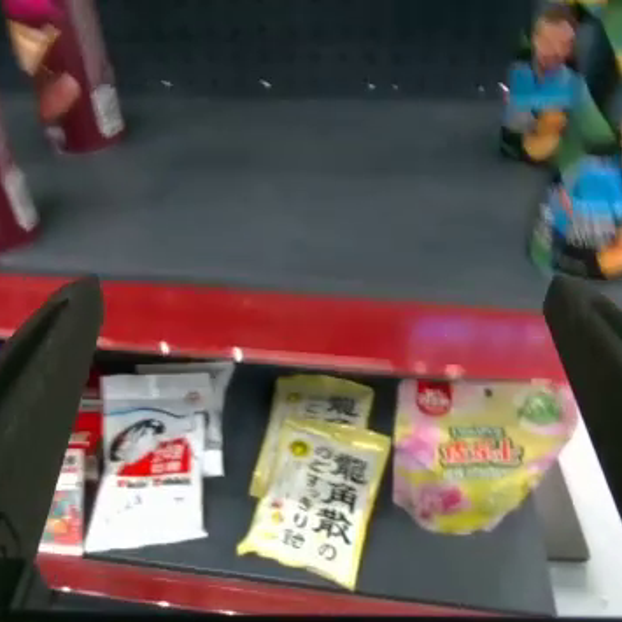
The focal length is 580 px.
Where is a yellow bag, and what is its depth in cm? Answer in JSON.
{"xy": [307, 531], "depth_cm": 65.0}
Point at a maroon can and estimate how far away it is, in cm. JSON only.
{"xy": [70, 32], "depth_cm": 43.3}
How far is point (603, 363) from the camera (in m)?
0.105
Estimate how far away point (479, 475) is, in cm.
60.5
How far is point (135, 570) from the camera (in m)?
0.651
